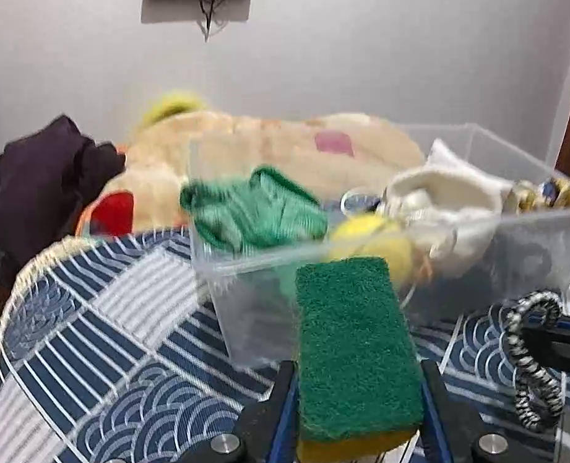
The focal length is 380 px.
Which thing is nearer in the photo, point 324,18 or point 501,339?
point 501,339

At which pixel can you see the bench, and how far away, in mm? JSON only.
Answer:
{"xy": [112, 372], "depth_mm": 191}

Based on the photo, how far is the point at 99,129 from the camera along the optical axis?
1.391m

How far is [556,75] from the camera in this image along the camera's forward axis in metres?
1.703

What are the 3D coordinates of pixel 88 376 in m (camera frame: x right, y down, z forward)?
(-0.117, 0.077, 0.188)

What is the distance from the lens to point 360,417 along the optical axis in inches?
3.56

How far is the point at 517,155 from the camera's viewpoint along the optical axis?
267 mm

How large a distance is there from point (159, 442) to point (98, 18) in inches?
60.36

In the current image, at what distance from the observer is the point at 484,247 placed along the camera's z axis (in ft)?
0.593

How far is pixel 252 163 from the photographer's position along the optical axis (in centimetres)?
29.3

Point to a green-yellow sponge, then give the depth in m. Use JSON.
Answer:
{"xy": [354, 350], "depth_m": 0.106}

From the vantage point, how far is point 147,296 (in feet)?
0.798

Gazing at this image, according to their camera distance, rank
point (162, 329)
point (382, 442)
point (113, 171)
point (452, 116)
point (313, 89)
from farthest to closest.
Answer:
point (452, 116), point (313, 89), point (113, 171), point (162, 329), point (382, 442)

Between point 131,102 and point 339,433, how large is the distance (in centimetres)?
155.1

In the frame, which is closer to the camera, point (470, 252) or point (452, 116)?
point (470, 252)

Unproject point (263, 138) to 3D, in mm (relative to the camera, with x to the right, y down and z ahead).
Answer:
(-18, -71, 285)

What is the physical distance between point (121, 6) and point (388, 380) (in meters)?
1.567

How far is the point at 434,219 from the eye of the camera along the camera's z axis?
0.652ft

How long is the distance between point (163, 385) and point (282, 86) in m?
1.481
